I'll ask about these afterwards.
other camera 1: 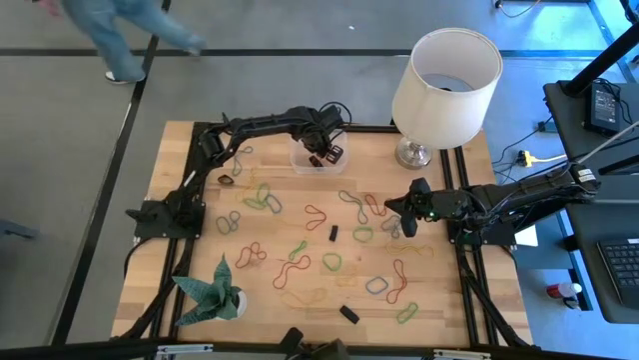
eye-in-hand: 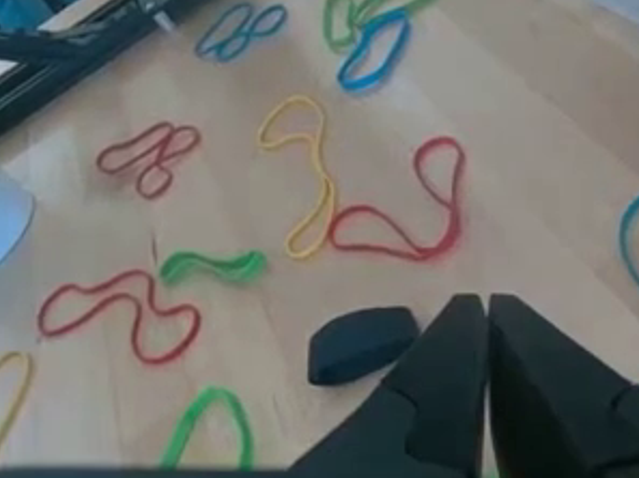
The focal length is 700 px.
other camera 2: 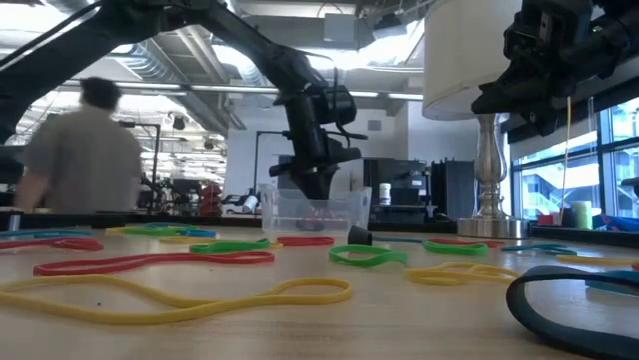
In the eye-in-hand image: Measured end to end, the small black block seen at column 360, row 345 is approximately 5 cm.
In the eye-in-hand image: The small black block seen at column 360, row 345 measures 3 cm across.
